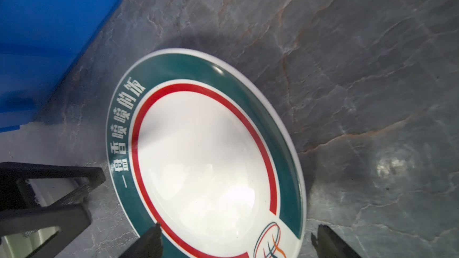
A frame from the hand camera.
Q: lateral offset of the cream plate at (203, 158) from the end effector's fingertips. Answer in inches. 1.1 in left or so.
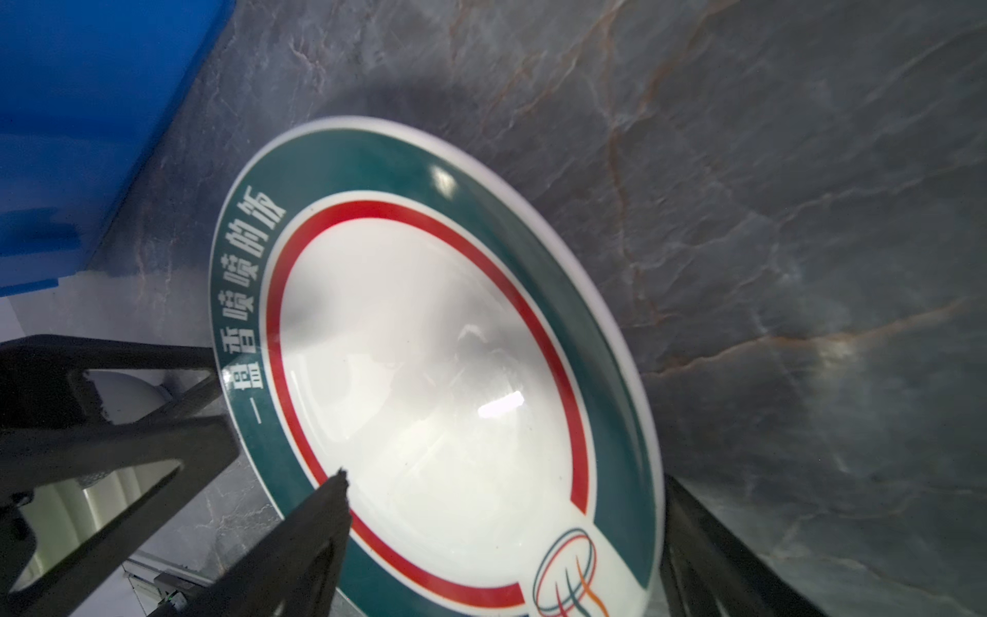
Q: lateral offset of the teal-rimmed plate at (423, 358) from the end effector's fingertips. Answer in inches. 1.1 in left or so.
